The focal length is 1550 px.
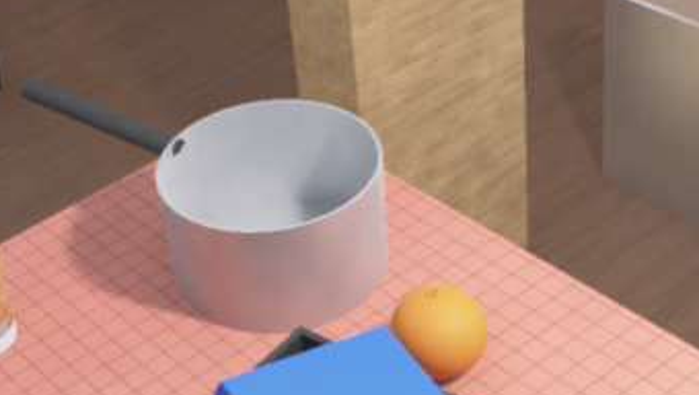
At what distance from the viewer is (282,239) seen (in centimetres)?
129.4

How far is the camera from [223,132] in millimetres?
1449

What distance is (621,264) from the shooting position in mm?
2735

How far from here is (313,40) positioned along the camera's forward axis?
2346mm

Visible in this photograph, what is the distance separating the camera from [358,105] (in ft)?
7.659

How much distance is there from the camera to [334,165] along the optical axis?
4.812ft

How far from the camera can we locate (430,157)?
8.200 feet

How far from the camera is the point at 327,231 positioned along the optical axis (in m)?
1.306

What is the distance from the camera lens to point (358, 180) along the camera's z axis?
145.1cm
